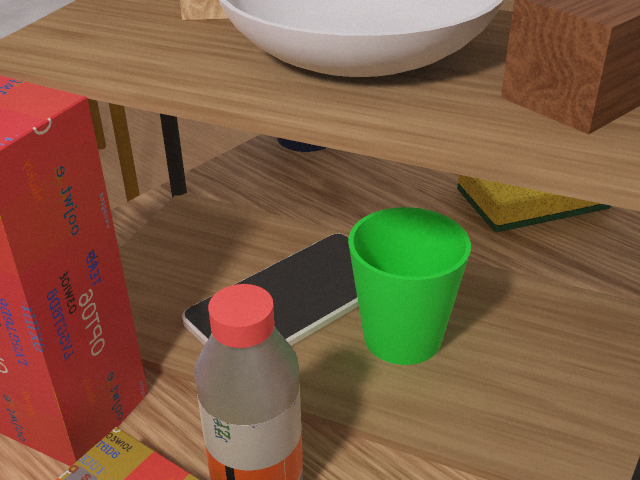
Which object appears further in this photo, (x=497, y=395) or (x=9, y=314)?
(x=497, y=395)

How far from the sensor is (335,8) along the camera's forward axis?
18.14 inches

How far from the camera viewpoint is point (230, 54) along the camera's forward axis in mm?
426

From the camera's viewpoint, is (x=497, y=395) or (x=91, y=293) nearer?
(x=91, y=293)

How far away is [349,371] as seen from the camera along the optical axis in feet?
1.641

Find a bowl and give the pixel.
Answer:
(360, 18)

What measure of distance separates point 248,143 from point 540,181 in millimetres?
463

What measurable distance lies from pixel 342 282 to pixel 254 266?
2.85 inches

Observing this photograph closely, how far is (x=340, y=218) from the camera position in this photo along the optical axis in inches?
25.58

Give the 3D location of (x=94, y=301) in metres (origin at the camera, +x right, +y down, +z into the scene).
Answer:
(-0.121, 0.033, 0.420)

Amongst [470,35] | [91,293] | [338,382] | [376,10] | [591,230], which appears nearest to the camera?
[470,35]

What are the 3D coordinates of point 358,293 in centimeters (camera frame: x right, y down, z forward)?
(2.4, 3.3, 48.9)

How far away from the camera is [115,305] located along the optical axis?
0.438m

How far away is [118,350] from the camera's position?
0.453m

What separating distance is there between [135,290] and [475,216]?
0.282 m

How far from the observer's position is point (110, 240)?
41.8cm

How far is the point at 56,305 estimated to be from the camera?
39.2 centimetres

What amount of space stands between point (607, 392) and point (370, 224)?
180 millimetres
